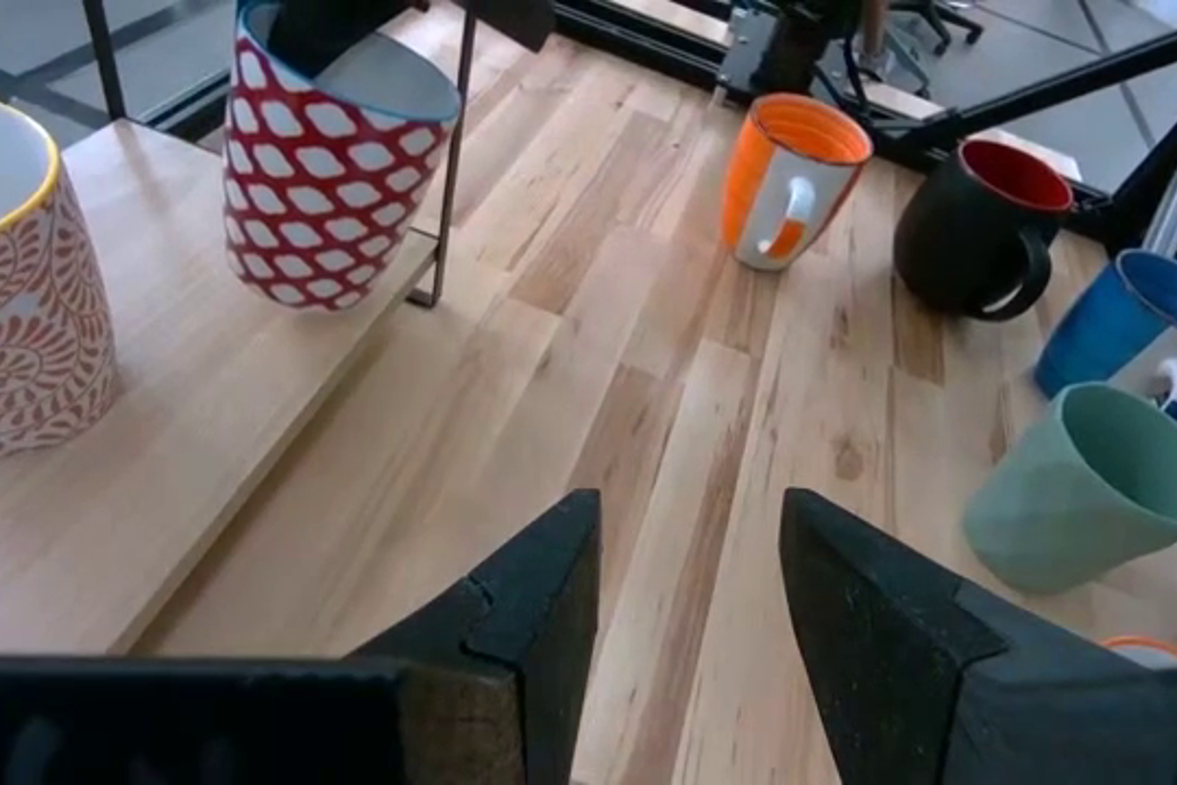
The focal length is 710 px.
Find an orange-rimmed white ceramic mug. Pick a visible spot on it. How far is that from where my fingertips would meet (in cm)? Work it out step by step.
Where the fingertips would meet: at (702, 521), depth ≈ 11.0 cm
Orange-rimmed white ceramic mug: at (809, 188), depth ≈ 44.9 cm
Ahead = object depth - fingertip depth = 44.9 - 11.0 = 33.9 cm
Right of the fingertips ≈ 10.0 cm
Down from the fingertips ≈ -15.2 cm
Total distance = sqrt(ahead^2 + right^2 + down^2) = sqrt(33.9^2 + 10.0^2 + (-15.2)^2) = 38.5 cm
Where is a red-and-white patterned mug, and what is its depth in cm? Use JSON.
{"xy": [334, 138], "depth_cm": 25.2}
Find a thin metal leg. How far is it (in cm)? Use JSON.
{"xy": [112, 99], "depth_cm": 38.5}
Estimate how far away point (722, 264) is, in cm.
52.5
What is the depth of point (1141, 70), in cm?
58.9
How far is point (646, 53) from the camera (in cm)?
69.1
